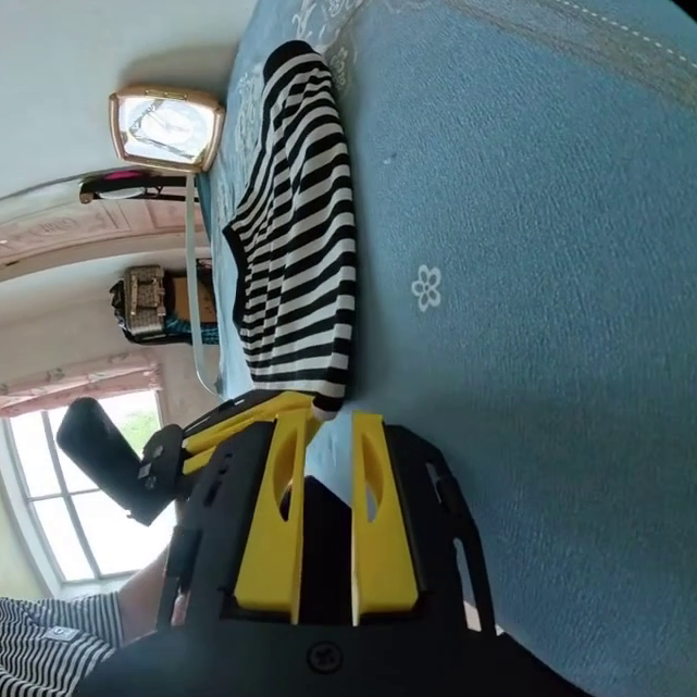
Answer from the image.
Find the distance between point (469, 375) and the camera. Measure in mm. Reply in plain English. Seen from the camera, point (469, 375) lies at a depth of 135 millimeters.
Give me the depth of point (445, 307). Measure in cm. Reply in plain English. The range from the camera to point (445, 307) is 14.9 centimeters.
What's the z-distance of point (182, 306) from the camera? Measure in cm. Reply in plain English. Point (182, 306) sits 241.8 centimeters from the camera.
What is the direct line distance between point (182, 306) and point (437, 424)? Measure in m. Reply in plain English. Between point (182, 306) and point (437, 424), the distance is 2.734 meters.
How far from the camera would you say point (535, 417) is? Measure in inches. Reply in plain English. Seen from the camera, point (535, 417) lies at a depth of 4.1 inches.
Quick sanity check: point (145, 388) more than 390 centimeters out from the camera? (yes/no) no
